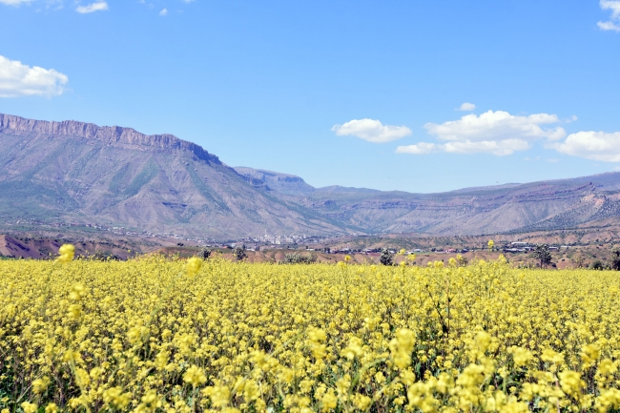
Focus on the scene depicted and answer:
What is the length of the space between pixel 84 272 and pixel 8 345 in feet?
37.0

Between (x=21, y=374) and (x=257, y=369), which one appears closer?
(x=257, y=369)

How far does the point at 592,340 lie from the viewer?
859 centimetres

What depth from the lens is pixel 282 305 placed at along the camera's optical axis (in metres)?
13.0

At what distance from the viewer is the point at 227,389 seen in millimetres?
3811

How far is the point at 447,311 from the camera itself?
10273 mm

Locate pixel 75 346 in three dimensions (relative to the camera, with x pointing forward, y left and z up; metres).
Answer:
(9.20, 5.35, -3.20)

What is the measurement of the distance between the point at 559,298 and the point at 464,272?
254 inches

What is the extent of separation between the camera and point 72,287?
170 inches

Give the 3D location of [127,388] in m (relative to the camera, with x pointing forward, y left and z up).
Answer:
(7.43, 3.37, -3.36)

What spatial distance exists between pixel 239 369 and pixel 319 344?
3.26 meters

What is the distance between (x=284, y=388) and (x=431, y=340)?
14.0 ft

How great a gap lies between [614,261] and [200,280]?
73210mm

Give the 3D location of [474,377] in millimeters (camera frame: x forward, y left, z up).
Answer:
(3551, -1451, -1506)

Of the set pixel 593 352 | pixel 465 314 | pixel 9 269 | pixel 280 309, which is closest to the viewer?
pixel 593 352

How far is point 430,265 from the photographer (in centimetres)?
1365

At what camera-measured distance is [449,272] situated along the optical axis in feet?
32.3

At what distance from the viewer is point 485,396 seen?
4.59m

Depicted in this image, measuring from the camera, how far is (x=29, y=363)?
27.2ft

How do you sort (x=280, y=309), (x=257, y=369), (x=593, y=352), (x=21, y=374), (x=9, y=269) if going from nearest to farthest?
1. (x=593, y=352)
2. (x=257, y=369)
3. (x=21, y=374)
4. (x=280, y=309)
5. (x=9, y=269)

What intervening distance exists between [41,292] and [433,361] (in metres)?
13.5

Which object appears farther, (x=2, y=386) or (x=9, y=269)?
(x=9, y=269)
